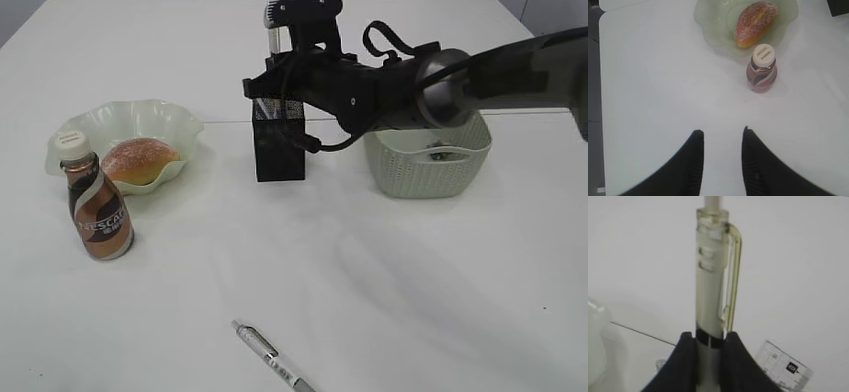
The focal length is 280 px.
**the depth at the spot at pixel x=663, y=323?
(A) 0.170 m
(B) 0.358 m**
B

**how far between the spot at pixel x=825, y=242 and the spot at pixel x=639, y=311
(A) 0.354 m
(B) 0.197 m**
A

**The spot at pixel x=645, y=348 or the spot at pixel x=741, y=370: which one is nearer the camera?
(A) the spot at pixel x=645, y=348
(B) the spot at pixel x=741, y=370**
B

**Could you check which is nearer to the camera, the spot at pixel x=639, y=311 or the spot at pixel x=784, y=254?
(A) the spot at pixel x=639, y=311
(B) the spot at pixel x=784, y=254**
A

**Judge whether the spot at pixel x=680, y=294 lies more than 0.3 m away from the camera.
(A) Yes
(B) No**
A

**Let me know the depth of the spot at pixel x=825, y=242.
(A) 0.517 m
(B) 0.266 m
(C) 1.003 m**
A

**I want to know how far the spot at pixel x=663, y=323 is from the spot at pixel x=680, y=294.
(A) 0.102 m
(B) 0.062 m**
B

